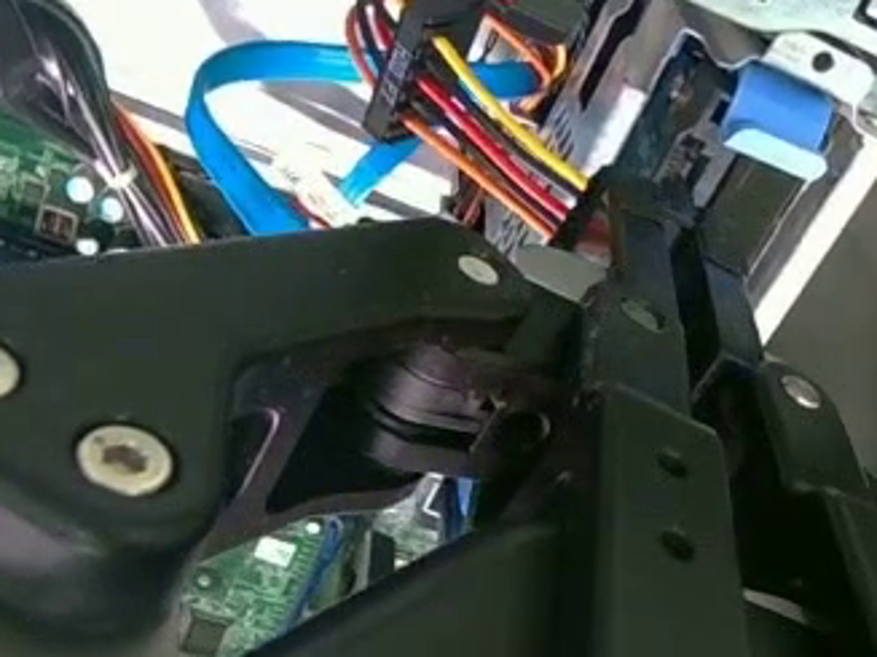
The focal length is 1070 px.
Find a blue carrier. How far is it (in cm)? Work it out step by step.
Position in the image: (765, 116)
Edge pixels: (731, 100), (828, 139)
Size in the image = sqrt((828 - 731)^2 + (139 - 100)^2) = 105 px
Actual size: about 1.7 cm
Depth = focal length * actual size / size in the image = 1070 * 1.7 / 105 = 17.3 cm
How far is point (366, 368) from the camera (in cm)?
10.5
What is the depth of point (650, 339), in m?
0.12
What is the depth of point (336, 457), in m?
0.11
